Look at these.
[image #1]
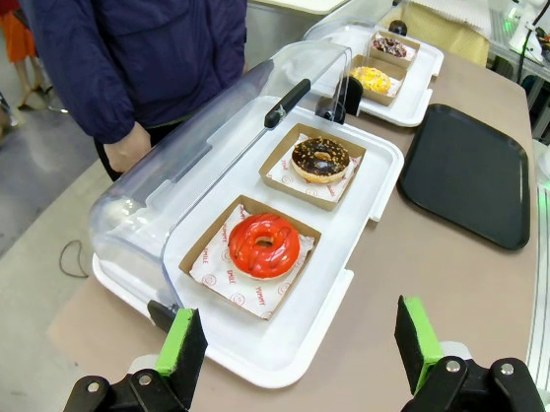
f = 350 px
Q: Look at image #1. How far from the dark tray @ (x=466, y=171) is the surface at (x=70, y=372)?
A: 1400 millimeters
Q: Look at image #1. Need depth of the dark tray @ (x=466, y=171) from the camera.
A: 614 millimeters
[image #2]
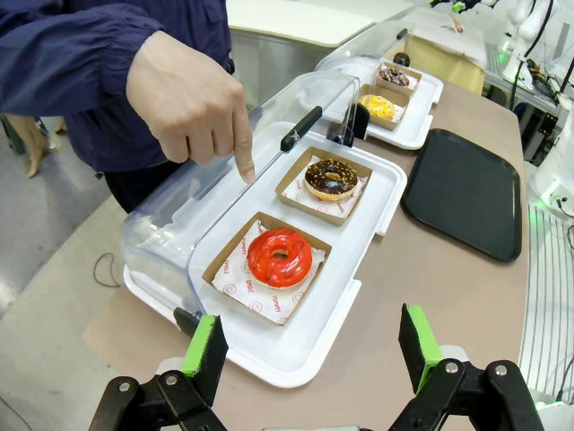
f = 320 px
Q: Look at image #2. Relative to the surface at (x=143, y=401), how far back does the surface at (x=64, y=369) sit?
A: 977 millimeters
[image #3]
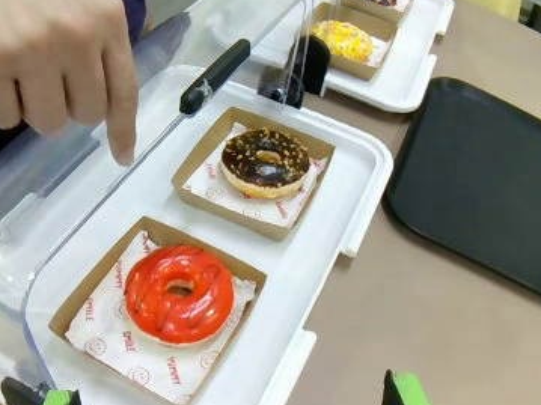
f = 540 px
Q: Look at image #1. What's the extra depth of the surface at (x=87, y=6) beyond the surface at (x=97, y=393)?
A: 318 millimeters
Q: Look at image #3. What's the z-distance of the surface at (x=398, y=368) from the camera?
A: 465 millimeters
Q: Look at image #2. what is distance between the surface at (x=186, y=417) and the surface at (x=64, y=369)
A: 1479 millimeters
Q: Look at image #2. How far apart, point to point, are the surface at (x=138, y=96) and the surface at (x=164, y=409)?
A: 243 millimeters
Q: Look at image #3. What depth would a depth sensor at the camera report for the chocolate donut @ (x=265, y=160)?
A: 574 millimeters
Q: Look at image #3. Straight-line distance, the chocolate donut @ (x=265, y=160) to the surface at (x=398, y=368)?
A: 251 millimeters
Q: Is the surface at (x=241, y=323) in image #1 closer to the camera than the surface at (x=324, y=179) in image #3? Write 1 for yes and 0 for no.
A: 1
